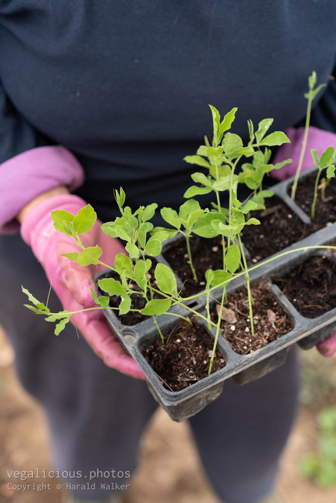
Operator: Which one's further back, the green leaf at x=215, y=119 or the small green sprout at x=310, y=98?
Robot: The small green sprout
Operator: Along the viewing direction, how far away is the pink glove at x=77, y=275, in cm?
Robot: 62.1 cm
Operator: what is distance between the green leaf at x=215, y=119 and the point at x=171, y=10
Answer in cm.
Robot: 15.1 cm
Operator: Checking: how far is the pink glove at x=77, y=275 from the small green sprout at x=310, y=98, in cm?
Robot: 26.7 cm
